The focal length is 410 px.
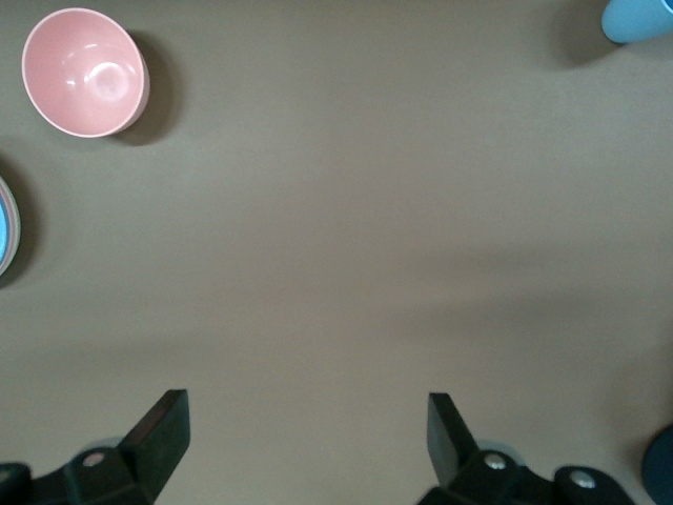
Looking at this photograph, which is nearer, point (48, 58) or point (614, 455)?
point (48, 58)

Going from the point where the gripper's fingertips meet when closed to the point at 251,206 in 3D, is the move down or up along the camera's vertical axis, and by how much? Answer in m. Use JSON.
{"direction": "up", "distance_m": 0.121}

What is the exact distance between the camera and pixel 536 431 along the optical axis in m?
0.58

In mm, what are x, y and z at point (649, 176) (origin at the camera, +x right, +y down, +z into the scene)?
(394, -99, 511)

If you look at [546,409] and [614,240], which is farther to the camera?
[546,409]

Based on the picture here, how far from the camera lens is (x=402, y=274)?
1.766ft

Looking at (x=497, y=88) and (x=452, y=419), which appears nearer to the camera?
(x=452, y=419)

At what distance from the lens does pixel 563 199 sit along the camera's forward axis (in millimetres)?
518

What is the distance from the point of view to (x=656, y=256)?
0.53m

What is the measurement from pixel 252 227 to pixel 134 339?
232mm

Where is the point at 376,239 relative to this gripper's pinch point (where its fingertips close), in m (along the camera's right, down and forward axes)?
(0.060, -0.079, 0.366)

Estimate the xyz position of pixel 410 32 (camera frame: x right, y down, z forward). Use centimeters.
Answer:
(8.6, -26.7, 48.6)

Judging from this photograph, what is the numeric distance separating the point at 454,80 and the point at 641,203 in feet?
0.95

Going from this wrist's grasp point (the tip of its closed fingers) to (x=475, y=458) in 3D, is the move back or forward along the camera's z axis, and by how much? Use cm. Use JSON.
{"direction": "back", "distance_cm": 5.7}

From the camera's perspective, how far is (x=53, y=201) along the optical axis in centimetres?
52.9

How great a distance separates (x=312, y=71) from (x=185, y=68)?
0.16 m

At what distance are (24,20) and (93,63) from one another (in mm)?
103

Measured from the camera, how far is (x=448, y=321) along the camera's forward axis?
0.55 m

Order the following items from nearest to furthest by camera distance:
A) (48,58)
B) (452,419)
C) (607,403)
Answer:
(452,419), (48,58), (607,403)

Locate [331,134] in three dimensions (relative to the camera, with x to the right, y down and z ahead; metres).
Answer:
(-0.009, -0.149, 0.506)

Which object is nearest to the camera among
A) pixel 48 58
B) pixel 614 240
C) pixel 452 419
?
pixel 452 419

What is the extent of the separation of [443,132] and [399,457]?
456 millimetres

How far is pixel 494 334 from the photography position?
0.55 m

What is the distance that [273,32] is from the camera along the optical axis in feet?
1.60

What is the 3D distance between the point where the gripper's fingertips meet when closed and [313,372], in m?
0.42

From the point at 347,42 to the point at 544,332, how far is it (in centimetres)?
45.5

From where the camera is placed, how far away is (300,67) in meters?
0.49
